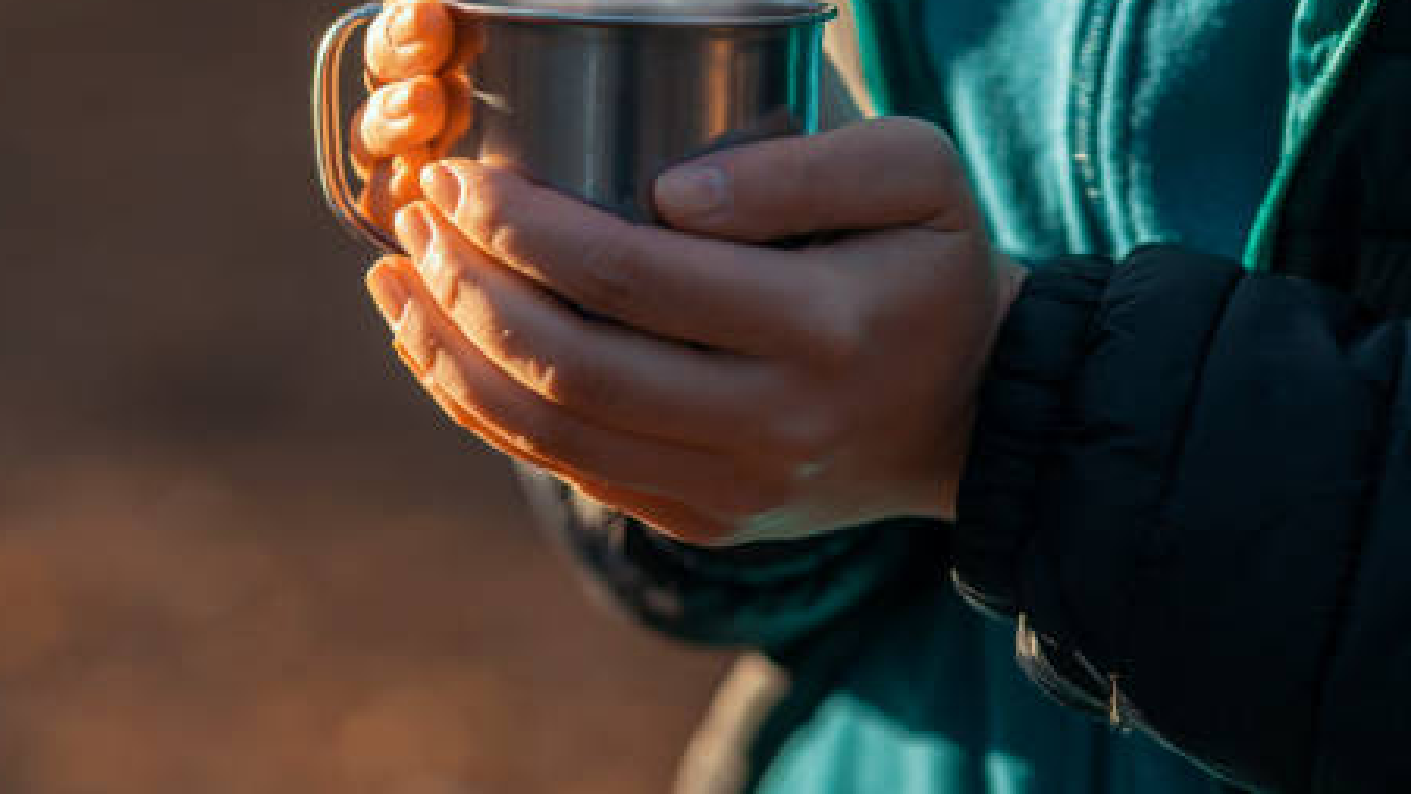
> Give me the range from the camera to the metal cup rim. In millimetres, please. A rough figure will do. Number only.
641
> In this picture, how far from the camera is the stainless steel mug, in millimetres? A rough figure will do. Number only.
588
